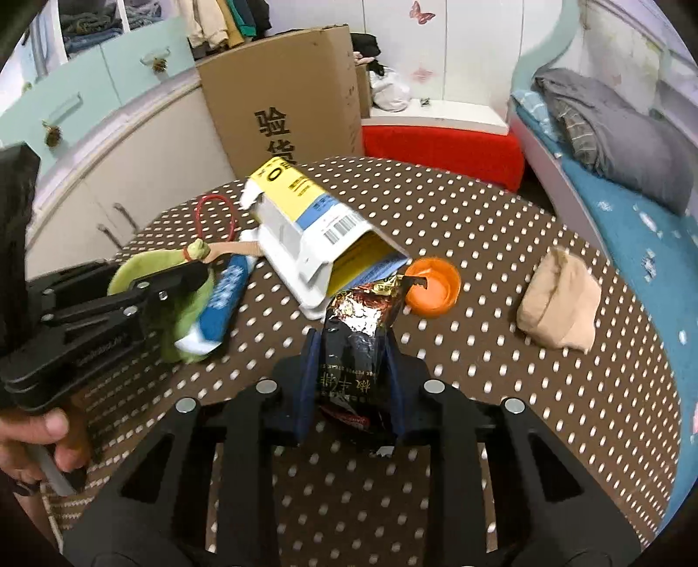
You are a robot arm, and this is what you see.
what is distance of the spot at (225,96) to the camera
650 mm
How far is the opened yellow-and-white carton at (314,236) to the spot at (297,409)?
73 mm
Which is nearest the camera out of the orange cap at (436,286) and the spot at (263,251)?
the orange cap at (436,286)
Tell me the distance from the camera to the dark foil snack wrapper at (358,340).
107 mm
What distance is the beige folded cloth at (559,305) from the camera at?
106 mm
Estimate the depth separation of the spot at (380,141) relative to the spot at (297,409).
1011 mm
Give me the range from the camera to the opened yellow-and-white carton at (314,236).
118 mm
